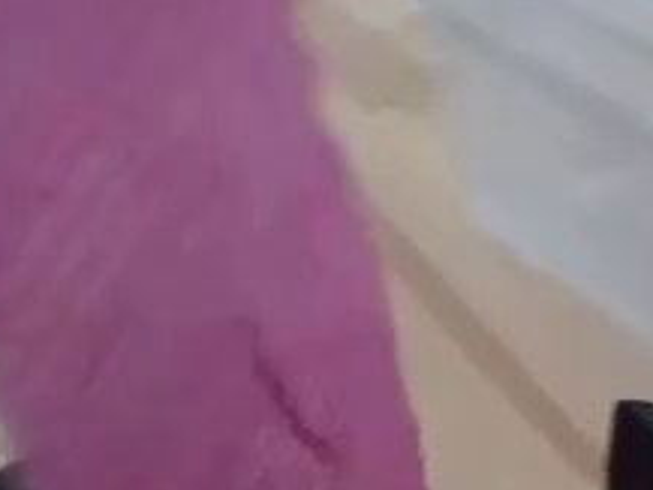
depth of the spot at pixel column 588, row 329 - 29.8 cm
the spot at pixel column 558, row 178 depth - 30.5 cm
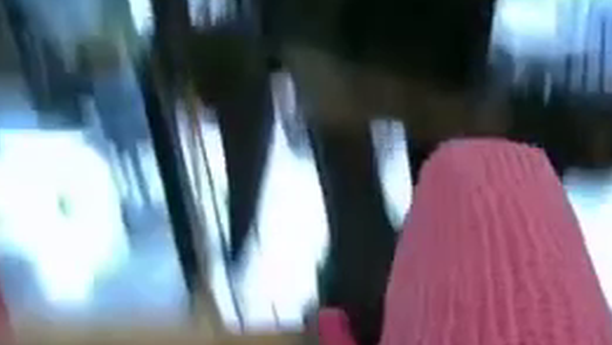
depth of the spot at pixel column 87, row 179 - 321.7 cm
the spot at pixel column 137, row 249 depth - 293.3 cm
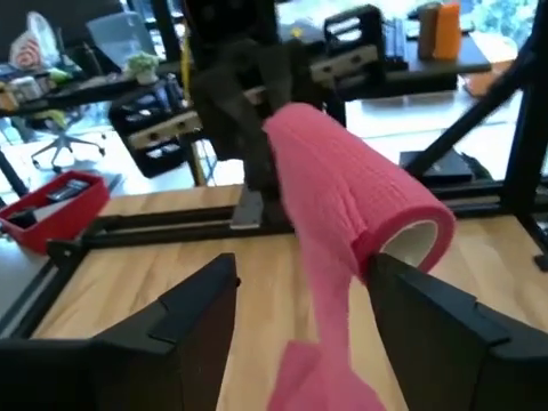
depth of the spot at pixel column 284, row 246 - 60.3 cm
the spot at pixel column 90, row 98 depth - 184.7 cm
